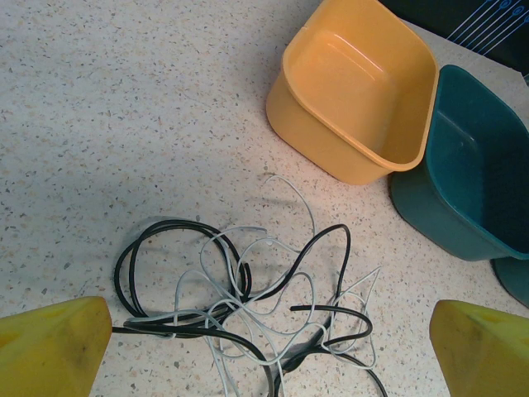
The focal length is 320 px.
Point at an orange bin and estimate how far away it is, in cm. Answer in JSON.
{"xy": [351, 97], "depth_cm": 40.2}
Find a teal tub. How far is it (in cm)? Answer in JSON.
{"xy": [465, 196], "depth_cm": 41.8}
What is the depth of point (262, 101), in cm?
33.9
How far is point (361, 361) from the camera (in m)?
0.267
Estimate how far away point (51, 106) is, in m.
0.245
